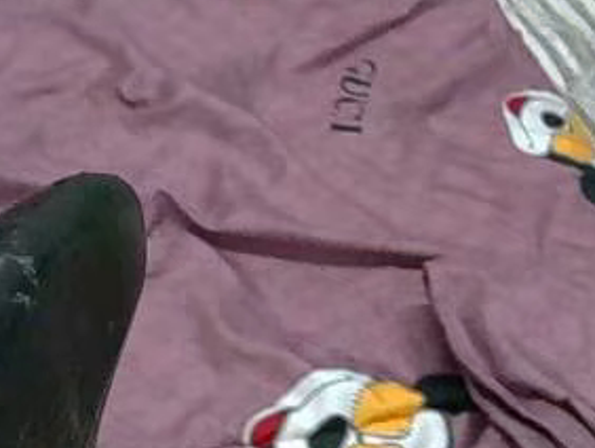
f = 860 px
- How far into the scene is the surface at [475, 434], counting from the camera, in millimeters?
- Looks like 431 mm.
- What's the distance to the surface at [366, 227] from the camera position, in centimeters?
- 53.0 cm or so.
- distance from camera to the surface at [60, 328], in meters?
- Maybe 0.078 m.
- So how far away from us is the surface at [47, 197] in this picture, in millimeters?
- Somewhere near 92 mm.
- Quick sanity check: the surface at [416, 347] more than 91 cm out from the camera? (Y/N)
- N
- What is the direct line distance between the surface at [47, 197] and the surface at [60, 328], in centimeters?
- My estimate is 1.9 cm.
